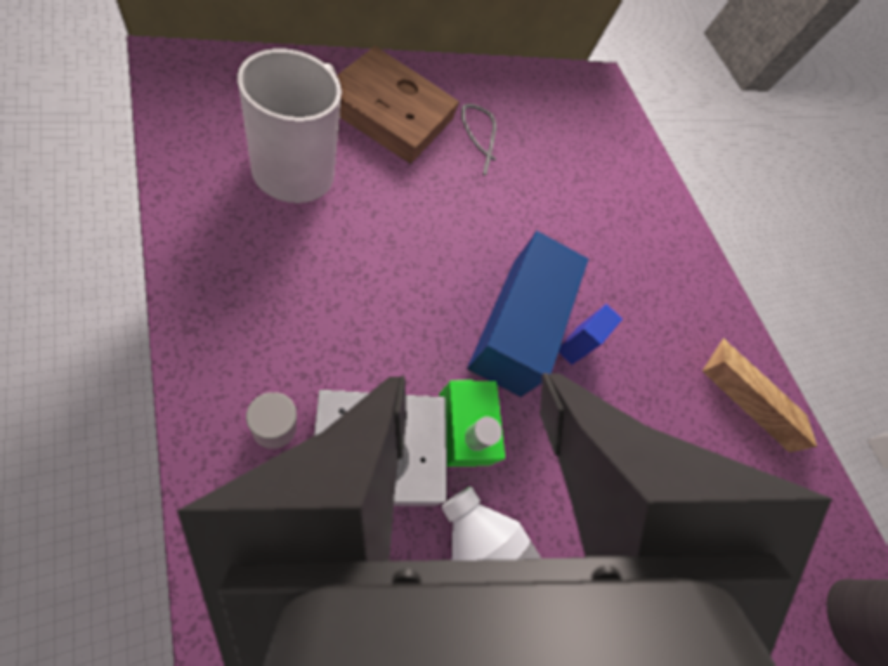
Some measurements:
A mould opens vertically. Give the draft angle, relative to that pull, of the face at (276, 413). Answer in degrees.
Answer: 90
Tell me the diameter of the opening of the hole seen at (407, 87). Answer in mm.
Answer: 28
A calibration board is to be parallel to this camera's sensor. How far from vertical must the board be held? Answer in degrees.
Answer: 62
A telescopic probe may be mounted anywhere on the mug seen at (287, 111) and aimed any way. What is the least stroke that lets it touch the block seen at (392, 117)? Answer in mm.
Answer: 29
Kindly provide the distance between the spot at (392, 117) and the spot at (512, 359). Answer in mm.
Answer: 337
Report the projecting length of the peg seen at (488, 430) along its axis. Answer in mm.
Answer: 30
